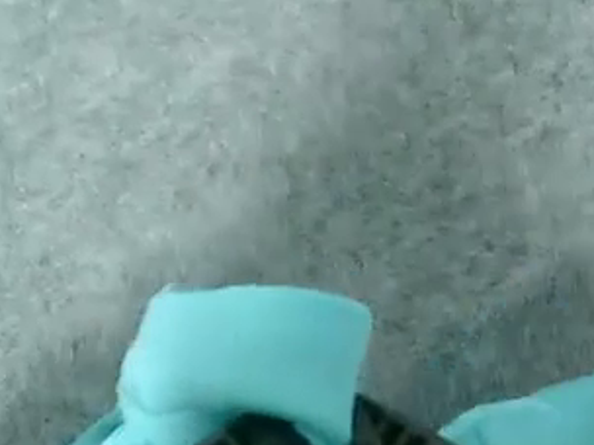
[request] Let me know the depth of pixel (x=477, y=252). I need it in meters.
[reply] 0.307 meters
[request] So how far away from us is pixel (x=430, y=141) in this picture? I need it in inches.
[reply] 12.6 inches
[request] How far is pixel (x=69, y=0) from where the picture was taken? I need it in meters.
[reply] 0.354 meters
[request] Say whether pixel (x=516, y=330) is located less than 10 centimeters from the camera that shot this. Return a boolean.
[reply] False
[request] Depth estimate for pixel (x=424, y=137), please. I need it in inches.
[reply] 12.6 inches
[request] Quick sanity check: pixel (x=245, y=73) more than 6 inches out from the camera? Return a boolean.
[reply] True
